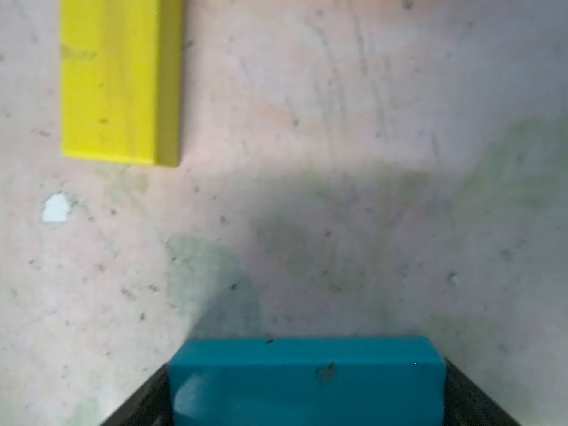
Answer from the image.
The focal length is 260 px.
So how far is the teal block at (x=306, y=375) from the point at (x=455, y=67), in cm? 10.5
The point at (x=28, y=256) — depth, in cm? 10.6
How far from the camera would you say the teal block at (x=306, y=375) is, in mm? 77
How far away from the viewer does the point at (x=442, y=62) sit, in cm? 8.6
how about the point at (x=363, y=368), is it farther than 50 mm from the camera Yes.
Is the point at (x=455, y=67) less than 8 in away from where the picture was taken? Yes.
